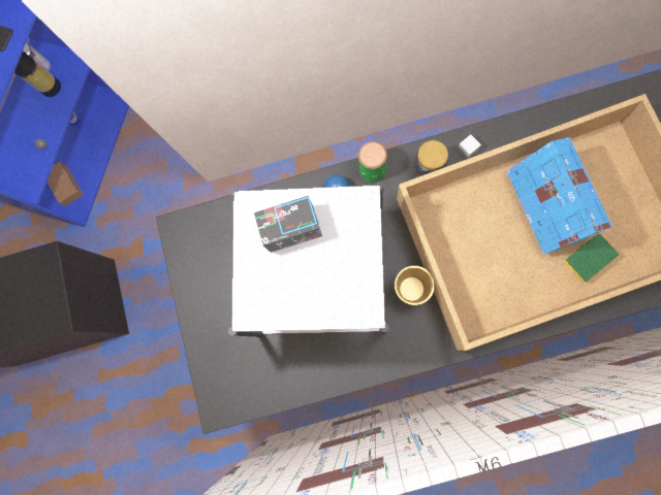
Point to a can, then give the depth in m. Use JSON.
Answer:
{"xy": [372, 162], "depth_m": 1.253}

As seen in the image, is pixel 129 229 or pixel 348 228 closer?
pixel 348 228

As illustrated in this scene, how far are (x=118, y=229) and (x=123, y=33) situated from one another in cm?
113.1

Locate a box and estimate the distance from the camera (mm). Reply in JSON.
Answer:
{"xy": [558, 196], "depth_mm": 1204}

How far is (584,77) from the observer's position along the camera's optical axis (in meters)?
2.129

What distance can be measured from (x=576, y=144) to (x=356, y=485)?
97.3 cm

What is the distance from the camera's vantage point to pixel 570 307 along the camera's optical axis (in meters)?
1.162

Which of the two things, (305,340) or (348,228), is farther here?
(305,340)

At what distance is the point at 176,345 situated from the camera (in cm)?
207.1

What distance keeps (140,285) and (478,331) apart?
1.389 meters

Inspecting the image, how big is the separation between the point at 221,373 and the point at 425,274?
54.9 centimetres

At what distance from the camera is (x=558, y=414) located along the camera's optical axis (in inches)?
40.07

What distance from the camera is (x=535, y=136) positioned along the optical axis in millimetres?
1235

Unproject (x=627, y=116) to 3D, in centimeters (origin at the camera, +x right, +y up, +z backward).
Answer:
(72.1, 32.0, -130.6)

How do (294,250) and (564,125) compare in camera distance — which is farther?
(564,125)

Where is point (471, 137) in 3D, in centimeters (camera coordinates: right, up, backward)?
(35.0, 27.3, -133.3)

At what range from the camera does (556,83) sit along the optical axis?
2135mm

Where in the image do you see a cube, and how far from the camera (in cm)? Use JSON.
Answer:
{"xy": [469, 146], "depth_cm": 132.9}

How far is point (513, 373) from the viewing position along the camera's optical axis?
5.887 feet

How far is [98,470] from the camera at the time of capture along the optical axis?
201.1 centimetres

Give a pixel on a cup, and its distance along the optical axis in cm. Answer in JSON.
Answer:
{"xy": [414, 285], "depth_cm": 131.2}
